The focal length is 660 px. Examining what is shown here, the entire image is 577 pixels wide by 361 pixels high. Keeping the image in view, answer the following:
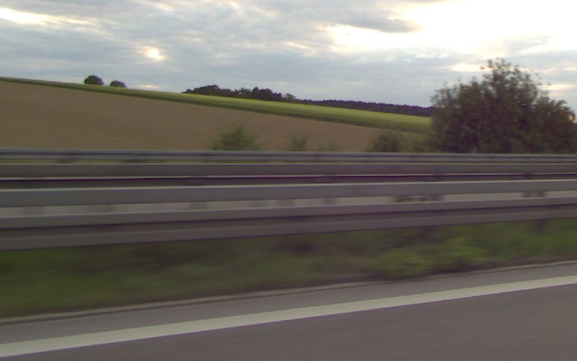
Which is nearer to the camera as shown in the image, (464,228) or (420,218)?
(420,218)

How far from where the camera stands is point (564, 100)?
3477 cm

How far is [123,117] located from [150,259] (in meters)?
71.3

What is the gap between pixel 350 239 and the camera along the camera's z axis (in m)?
8.31

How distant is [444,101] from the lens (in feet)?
109

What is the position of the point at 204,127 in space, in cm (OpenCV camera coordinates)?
(-845, -536, 7159)

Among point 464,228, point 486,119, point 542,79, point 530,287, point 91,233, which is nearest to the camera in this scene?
point 530,287

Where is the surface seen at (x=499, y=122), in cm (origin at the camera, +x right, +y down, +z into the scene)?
(1076, -282, 3223)

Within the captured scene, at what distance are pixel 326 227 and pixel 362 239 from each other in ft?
2.76

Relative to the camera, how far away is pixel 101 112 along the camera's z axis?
81.0 m

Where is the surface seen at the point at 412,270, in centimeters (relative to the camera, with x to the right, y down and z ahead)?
(137, 95, 714)

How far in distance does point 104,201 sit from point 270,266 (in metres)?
1.78

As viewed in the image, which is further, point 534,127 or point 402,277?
point 534,127

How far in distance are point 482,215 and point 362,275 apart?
7.97 feet

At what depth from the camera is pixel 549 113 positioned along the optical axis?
34323mm

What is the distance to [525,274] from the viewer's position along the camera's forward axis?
23.3 feet

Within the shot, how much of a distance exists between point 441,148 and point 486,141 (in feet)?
8.95

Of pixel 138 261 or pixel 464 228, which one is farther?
pixel 464 228

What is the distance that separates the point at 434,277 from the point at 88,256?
3617 millimetres

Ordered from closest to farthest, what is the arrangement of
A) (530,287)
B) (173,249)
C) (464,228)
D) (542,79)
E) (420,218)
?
(530,287) → (173,249) → (420,218) → (464,228) → (542,79)

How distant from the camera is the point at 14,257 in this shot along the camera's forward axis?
7187 millimetres

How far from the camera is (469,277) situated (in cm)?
704

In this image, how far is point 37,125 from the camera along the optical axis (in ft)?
206
